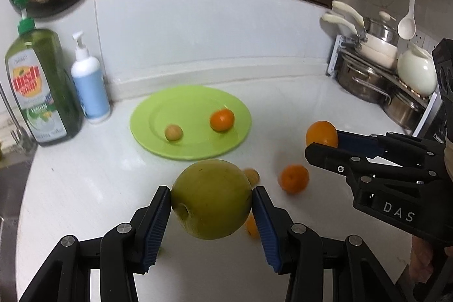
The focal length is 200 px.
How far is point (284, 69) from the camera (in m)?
0.559
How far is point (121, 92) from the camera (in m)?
0.426
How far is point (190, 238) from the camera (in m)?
0.213
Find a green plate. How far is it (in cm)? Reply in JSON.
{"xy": [187, 107], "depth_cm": 40.7}
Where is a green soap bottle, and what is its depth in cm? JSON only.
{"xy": [62, 124], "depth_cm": 29.8}
